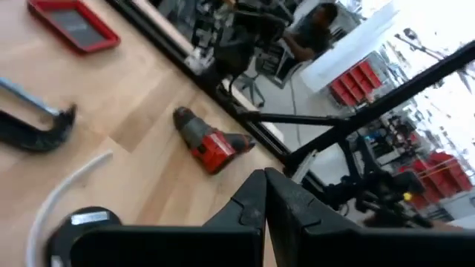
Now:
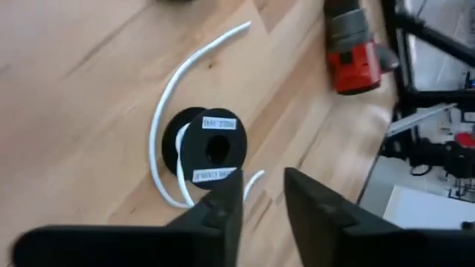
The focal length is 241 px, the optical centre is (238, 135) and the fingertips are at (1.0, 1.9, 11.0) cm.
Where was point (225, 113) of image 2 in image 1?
[96, 208]
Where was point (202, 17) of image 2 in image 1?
[69, 157]
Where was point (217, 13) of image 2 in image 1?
[81, 152]
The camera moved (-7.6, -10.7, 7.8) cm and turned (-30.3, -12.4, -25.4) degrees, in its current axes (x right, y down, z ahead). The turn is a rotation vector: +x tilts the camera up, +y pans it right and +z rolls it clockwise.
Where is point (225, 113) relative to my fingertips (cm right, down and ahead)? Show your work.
In image 1: (96, 208)
Lens distortion: small
Without the rotation = (96, 208) rotated by (30.3, 12.4, 25.4) degrees = (166, 26)
Parallax in y = 26 - 113 = -87 px
Pixels from centre = 26 - 135 = -109 px
Depth = (focal length × move down - pixels from centre × move ahead) / parallax = (241 × (-10.7) - (-109) × 7.8) / (-87) = (-2578.7 - (-850.2)) / (-87) = -1728.5 / (-87) = 19.9 cm
Right of the camera = (x - centre x) × depth / focal length = (225 - 238) × 19.9 / 241 = -1.1 cm
Down from the camera = (y - centre y) × depth / focal length = (113 - 135) × 19.9 / 241 = -1.8 cm
Offset = (right, down, depth) - fingertips = (-1.1, -1.8, 19.9) - (1.0, 1.9, 11.0) = (-2.1, -3.7, 8.9) cm
Is that point where the fingertips would close? no
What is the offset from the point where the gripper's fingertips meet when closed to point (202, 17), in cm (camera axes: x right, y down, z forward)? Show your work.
In image 1: (69, 157)
Lens distortion: small
Without the rotation = (69, 157) rotated by (30.3, 12.4, 25.4) degrees = (152, -40)
Parallax in y = -40 - 17 = -57 px
Pixels from centre = -40 - 135 = -175 px
Depth = (focal length × move down - pixels from centre × move ahead) / parallax = (241 × (-10.7) - (-175) × 7.8) / (-57) = (-2578.7 - (-1365)) / (-57) = -1213.7 / (-57) = 21.3 cm
Right of the camera = (x - centre x) × depth / focal length = (202 - 238) × 21.3 / 241 = -3.2 cm
Down from the camera = (y - centre y) × depth / focal length = (17 - 135) × 21.3 / 241 = -10.4 cm
Offset = (right, down, depth) - fingertips = (-3.2, -10.4, 21.3) - (1.0, 1.9, 11.0) = (-4.2, -12.3, 10.3) cm
Is that point where the fingertips would close? no
